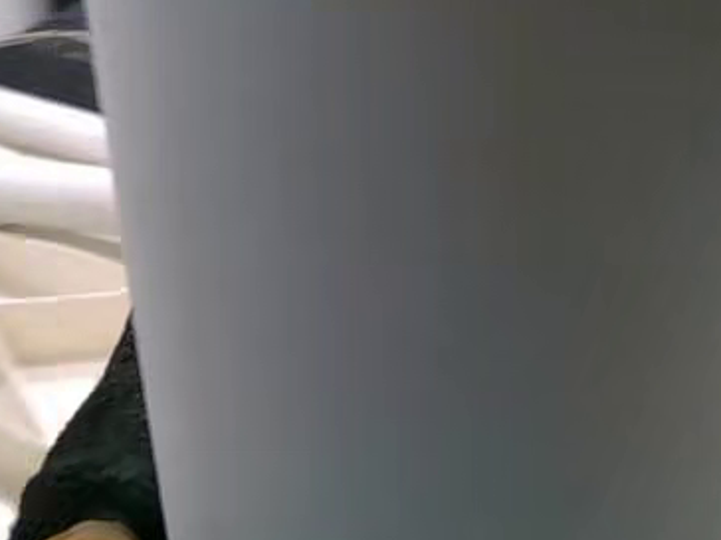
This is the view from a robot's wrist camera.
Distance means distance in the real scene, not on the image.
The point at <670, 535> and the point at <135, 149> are 0.05 m apart.
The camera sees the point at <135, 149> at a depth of 0.05 m.
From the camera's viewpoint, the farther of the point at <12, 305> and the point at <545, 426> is the point at <12, 305>.
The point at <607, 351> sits 0.05 m from the camera.
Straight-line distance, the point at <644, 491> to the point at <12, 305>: 0.25 m.
